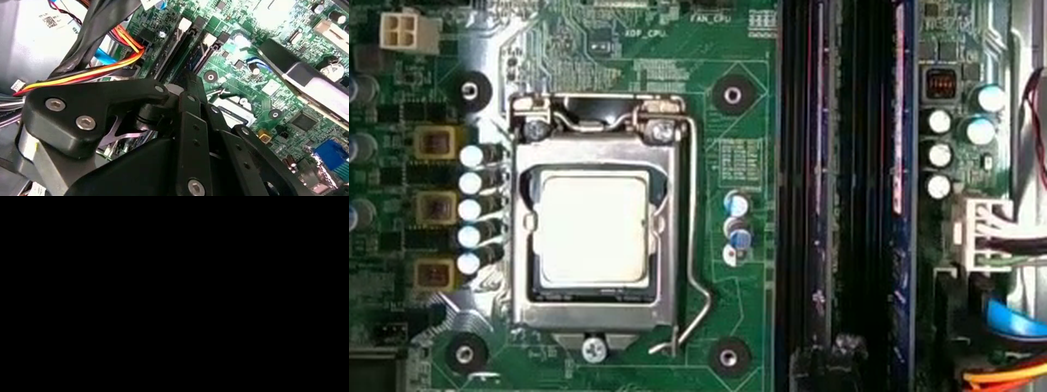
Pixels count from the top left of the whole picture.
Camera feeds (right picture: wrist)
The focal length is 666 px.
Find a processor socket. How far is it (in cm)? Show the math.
Position in the image: (592, 236)
Endpoints: (602, 96), (602, 330)
Apparent span = 330 - 96 = 234 px
Actual span ~ 6.6 cm
Distance from the camera = focal length * actual span / apparent span = 666 * 6.6 / 234 = 18.8 cm
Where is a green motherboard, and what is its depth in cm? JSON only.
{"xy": [586, 11], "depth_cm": 19.1}
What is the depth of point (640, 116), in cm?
18.7
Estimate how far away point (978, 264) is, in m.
0.171
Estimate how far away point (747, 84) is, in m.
0.191
